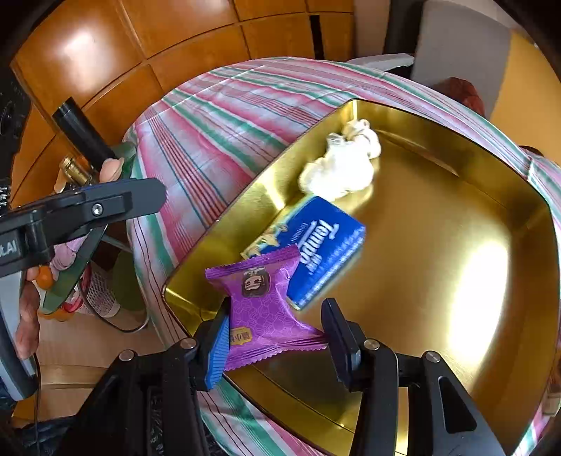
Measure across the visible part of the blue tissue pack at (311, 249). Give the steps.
Real span ≈ 5.6 cm
Opposite edges: (279, 217), (335, 273)
Span in the image = √((335 - 279)² + (273 - 217)²) = 79 px
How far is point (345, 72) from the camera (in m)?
0.345
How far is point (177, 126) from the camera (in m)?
0.345
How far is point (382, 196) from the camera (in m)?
0.183
